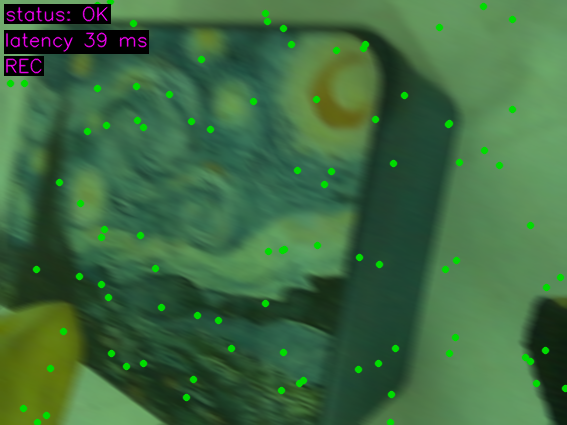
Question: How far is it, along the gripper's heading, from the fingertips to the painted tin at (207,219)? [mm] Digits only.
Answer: 55

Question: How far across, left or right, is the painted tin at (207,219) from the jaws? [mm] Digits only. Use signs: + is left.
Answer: 30

